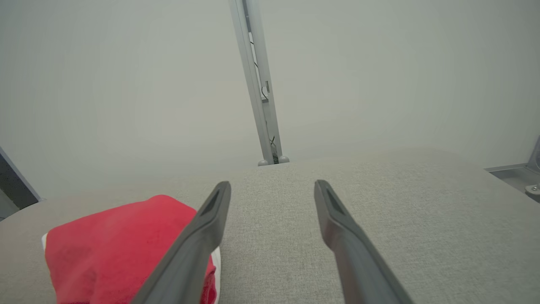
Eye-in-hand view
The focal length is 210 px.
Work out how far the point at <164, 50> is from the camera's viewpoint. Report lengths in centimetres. The camera is 59.3 centimetres from the point at <164, 50>.
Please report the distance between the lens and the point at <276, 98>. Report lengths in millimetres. Looks like 663 millimetres.
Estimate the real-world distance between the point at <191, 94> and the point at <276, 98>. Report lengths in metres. About 0.269 metres, straight-line.
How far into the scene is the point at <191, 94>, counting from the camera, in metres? Looks like 0.651 metres.
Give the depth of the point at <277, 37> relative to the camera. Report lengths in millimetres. 582 millimetres from the camera.
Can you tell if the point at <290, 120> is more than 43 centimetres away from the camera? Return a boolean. true
